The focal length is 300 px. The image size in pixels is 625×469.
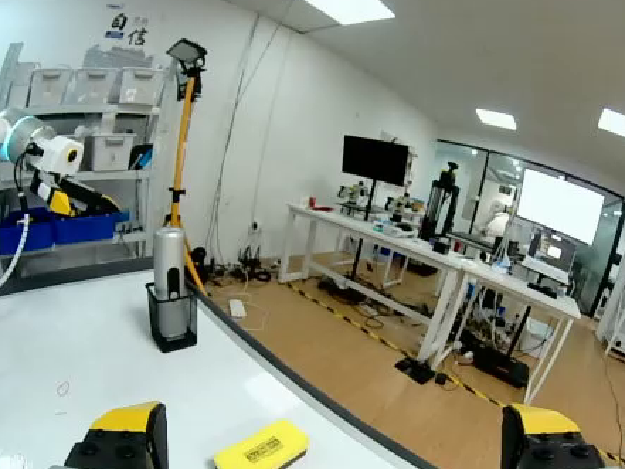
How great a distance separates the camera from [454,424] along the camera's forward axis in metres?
1.219

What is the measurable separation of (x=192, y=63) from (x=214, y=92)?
0.855m

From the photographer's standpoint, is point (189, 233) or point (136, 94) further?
point (189, 233)

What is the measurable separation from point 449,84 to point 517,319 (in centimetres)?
298.8

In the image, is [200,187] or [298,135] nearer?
[200,187]

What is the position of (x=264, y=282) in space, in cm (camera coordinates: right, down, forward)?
(-45.1, 44.0, 273.3)

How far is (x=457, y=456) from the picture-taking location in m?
0.993

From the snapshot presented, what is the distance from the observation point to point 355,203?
325.6 centimetres

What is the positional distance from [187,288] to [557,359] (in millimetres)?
3114

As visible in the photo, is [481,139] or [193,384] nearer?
[193,384]

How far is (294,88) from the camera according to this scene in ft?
9.692

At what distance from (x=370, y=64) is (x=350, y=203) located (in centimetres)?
193.4

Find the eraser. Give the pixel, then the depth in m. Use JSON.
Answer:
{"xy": [258, 455], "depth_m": 0.246}

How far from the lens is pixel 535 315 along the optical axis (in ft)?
9.175

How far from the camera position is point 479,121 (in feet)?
13.860

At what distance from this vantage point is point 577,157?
348.1 cm

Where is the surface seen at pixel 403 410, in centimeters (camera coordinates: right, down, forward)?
(47.5, 91.8, 132.7)

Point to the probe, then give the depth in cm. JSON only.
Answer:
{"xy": [169, 262], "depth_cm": 41.7}

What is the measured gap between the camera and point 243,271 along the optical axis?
276.3 centimetres
